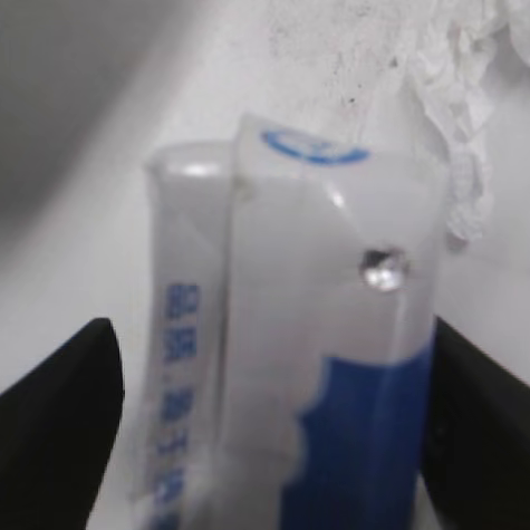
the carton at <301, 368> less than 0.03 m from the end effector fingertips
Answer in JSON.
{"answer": false}

